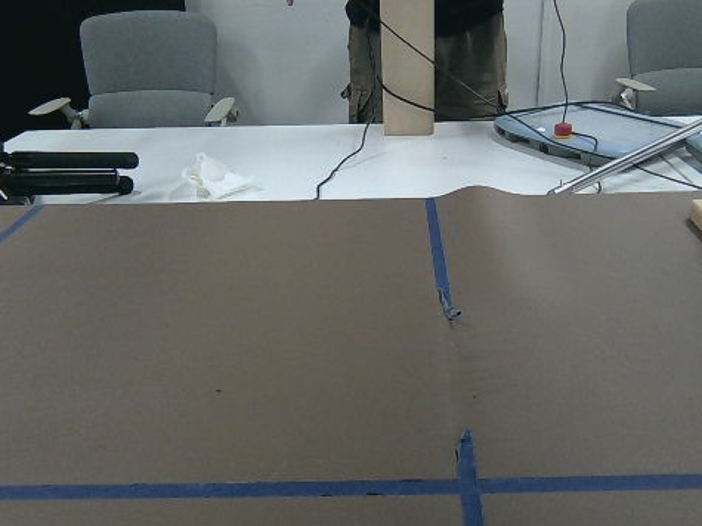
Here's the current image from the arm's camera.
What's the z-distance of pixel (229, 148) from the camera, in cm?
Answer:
About 125.0 centimetres.
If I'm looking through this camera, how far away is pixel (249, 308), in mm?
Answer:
Approximately 514 millimetres.
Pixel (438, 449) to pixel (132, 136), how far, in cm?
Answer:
Straight line: 114.1 centimetres.
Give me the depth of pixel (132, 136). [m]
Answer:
It's about 1.349 metres away.
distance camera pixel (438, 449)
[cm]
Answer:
Depth: 36.6 centimetres.
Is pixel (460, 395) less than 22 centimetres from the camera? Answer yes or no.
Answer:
no
